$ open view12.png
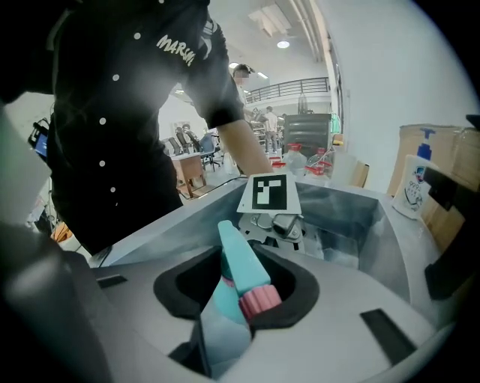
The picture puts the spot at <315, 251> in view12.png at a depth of 22.7 cm.
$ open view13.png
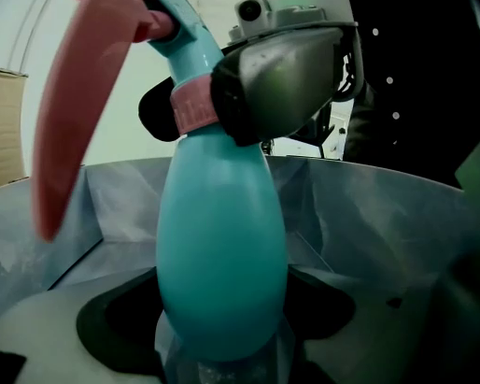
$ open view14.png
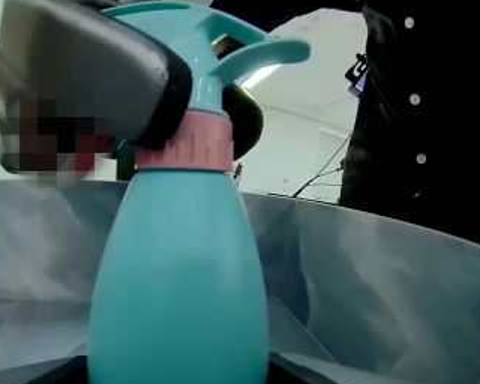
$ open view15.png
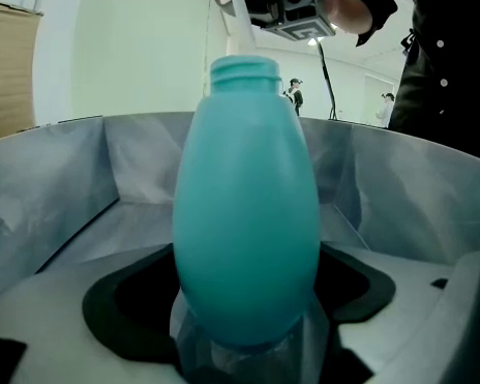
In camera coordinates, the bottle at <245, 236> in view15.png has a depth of 5.3 cm.
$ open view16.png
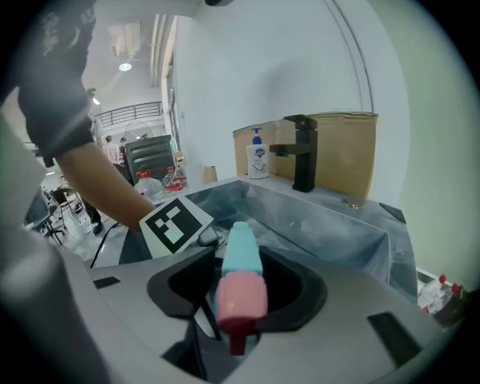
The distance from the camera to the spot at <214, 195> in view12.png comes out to 26.9 cm.
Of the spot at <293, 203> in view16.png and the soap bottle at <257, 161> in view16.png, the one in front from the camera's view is the spot at <293, 203> in view16.png.
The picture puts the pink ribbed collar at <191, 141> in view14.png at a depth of 6.3 cm.
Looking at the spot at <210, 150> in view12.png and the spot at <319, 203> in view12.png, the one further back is the spot at <210, 150> in view12.png.
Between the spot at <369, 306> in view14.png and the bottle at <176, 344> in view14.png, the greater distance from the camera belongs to the spot at <369, 306> in view14.png.
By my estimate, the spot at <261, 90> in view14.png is 423.7 cm from the camera.
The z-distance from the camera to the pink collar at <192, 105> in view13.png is 5.8 cm.
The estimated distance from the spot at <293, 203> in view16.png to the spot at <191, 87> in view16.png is 148.3 cm.
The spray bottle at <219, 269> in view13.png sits 5.2 cm from the camera.
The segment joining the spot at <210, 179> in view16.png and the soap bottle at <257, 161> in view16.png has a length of 77.0 cm.
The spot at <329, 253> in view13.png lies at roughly 15.3 cm from the camera.
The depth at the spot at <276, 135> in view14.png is 421.7 cm.
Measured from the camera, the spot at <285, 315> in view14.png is 22.6 cm away.
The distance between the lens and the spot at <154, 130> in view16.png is 395.2 cm.
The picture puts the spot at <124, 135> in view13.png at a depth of 63.9 cm.
